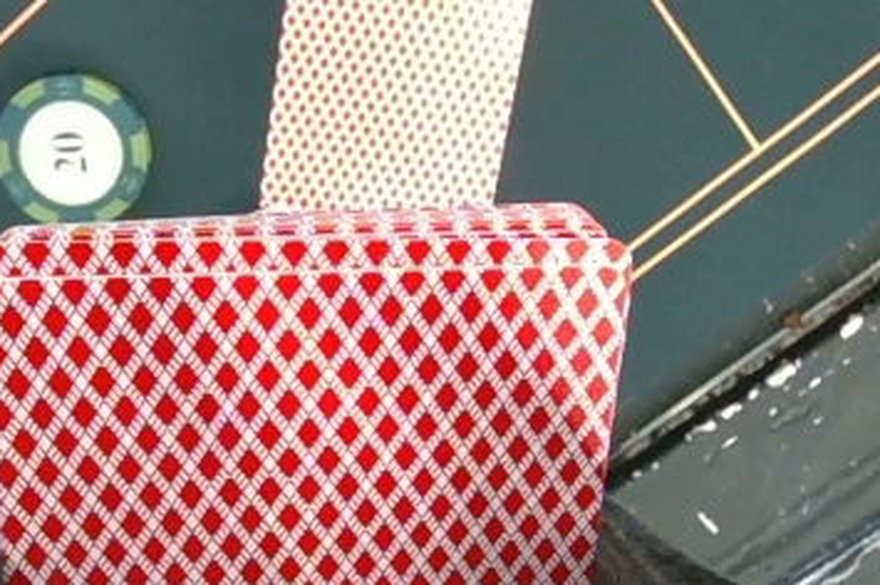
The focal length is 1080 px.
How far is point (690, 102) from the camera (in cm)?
28.5
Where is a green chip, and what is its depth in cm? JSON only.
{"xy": [73, 147], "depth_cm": 28.0}
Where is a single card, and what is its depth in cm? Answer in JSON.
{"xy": [407, 38], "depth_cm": 27.9}
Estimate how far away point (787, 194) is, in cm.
29.4
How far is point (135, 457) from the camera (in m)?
0.105
